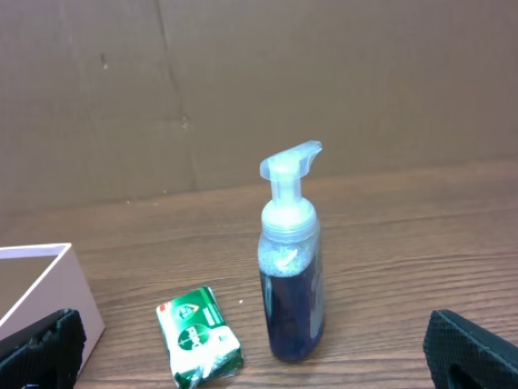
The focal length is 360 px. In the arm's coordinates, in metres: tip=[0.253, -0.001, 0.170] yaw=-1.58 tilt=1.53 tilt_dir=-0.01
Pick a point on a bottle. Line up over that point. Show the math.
Bottle: pixel (290, 245)
Where the gripper would land: below the picture
Error right in the picture ≈ 0.020 m
Error up in the picture ≈ 0.151 m
Picture right, in the arm's axes = (cos(yaw), sin(yaw)) = (cos(-1.58), sin(-1.58)) = (-0.009, -1.000)
Picture up, in the arm's axes = (-sin(yaw), cos(yaw)) = (1.000, -0.009)
Move = error right · picture right + error up · picture up = 0.020 · (-0.009, -1.000) + 0.151 · (1.000, -0.009) = (0.151, -0.021) m
Goal = tip + move = (0.253, -0.001) + (0.151, -0.021) = (0.404, -0.022) m
Distance to move = √(0.151² + (-0.021)²) = 0.152 m
Already lined up (within 0.02 m)? 0.152 ≥ 0.02, so no
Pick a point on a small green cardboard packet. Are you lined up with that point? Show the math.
Small green cardboard packet: pixel (201, 340)
Where the gripper would land: below the picture
Error right in the picture ≈ -0.060 m
Error up in the picture ≈ 0.144 m
Picture right, in the arm's axes = (cos(yaw), sin(yaw)) = (cos(-1.58), sin(-1.58)) = (-0.009, -1.000)
Picture up, in the arm's axes = (-sin(yaw), cos(yaw)) = (1.000, -0.009)
Move = error right · picture right + error up · picture up = -0.060 · (-0.009, -1.000) + 0.144 · (1.000, -0.009) = (0.145, 0.059) m
Goal = tip + move = (0.253, -0.001) + (0.145, 0.059) = (0.398, 0.058) m
Distance to move = √(0.145² + 0.059²) = 0.157 m
Lined up (within 0.02 m)? 0.157 ≥ 0.02, so no
